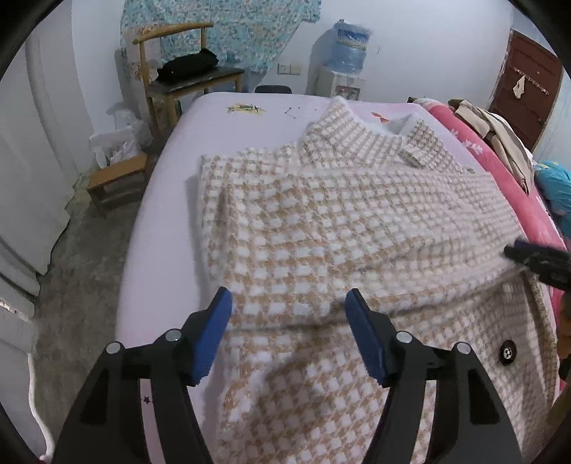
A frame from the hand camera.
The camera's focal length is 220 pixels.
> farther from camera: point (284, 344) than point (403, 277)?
Nope
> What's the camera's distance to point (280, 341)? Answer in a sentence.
Seen from the camera, point (280, 341) lies at a depth of 12 cm.
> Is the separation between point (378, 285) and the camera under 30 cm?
Yep
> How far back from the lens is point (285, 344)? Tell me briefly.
The photo places point (285, 344) at a depth of 12 cm.
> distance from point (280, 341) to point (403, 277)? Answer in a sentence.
The vector from point (280, 341) to point (403, 277) has a length of 9 cm.
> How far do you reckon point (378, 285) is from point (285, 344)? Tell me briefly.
The distance from point (378, 285) to point (285, 344) is 7 cm.
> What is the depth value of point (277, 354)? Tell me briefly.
Judging by eye, point (277, 354) is 11 cm from the camera.
